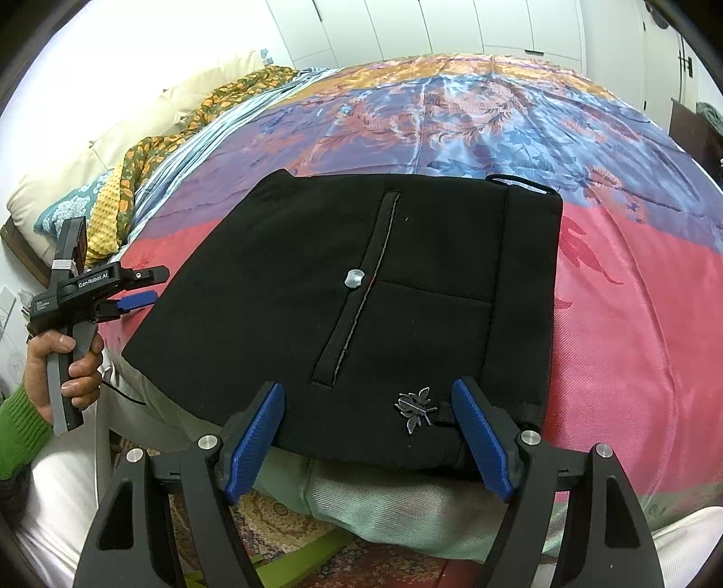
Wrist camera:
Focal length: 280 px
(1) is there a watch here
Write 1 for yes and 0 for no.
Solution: 0
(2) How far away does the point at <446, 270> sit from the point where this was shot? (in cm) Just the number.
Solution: 14.2
